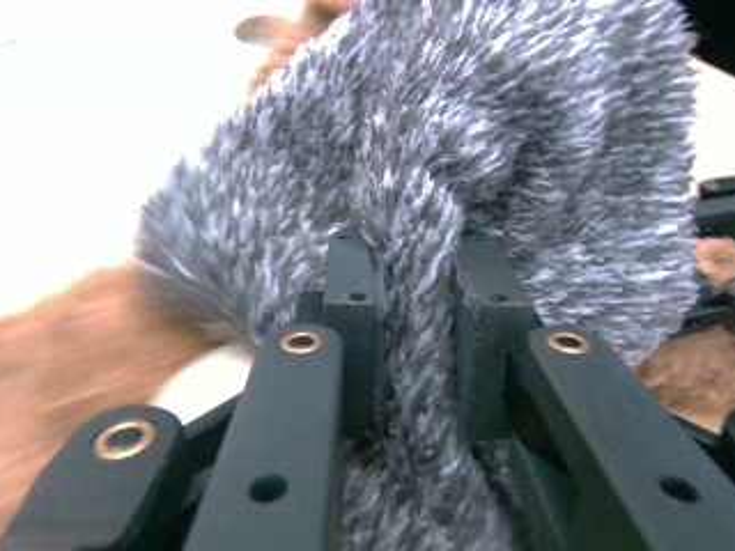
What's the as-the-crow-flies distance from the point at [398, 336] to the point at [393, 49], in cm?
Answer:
Approximately 5.9 cm.
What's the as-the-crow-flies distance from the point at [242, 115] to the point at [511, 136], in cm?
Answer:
Approximately 5.8 cm.
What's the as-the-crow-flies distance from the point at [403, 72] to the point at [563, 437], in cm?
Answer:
Approximately 7.4 cm.
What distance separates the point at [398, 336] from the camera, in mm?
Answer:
About 96 mm from the camera.
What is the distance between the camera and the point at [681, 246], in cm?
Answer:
It's roughly 11.0 cm from the lens.
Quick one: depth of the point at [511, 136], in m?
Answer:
Roughly 0.101 m.
